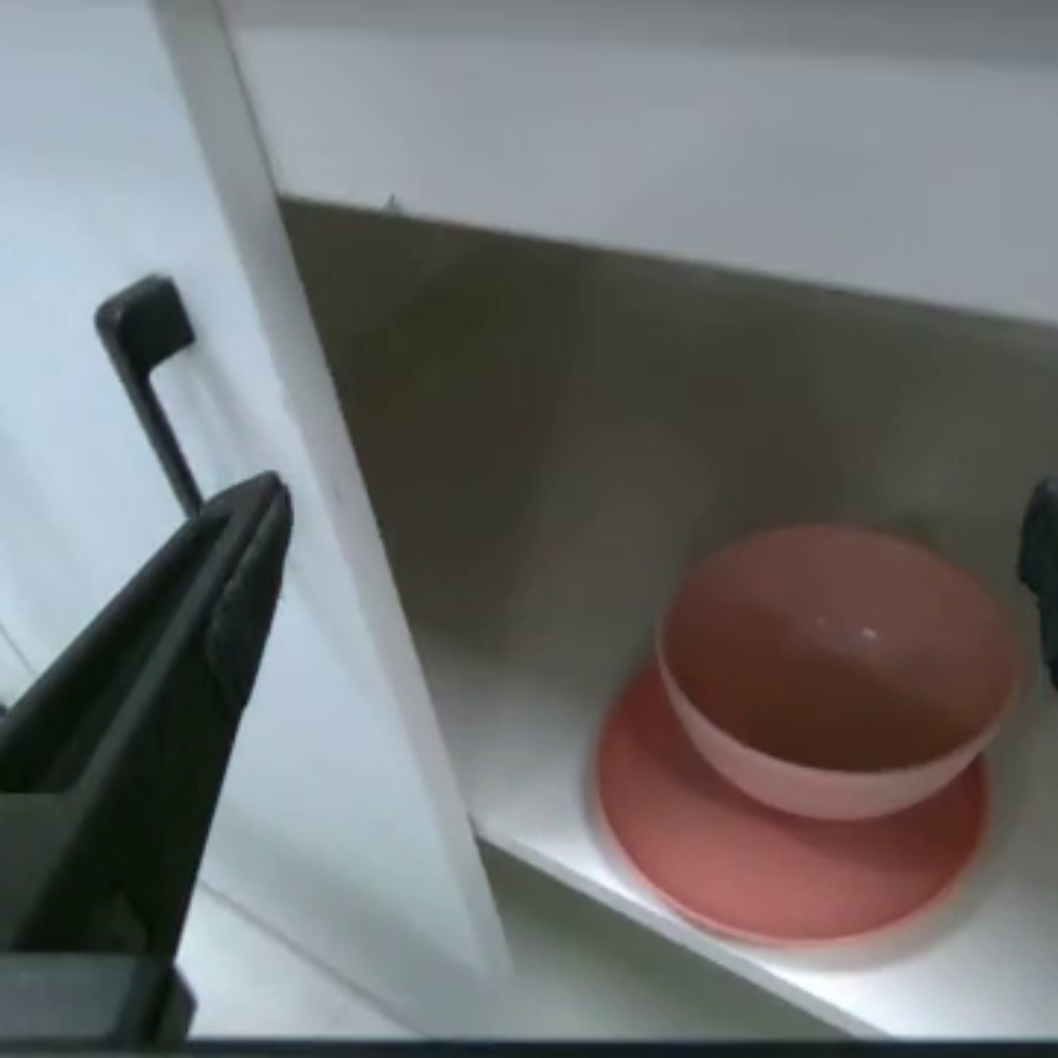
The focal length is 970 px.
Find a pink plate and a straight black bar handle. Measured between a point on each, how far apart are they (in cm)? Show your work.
Pink plate: pixel (786, 880), depth ≈ 37.8 cm
Straight black bar handle: pixel (145, 327), depth ≈ 25.7 cm
Offset in the image plane ≈ 27.0 cm
Depth offset = 37.8 − 25.7 = 12.1 cm
Straight-line distance = √(offset in the image plane² + depth offset²) = √(27.0² + 12.1²) = 29.6 cm
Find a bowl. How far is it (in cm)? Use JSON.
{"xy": [839, 645], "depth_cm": 44.0}
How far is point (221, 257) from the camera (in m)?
0.237
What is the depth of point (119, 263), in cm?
25.6
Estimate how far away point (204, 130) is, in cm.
21.3
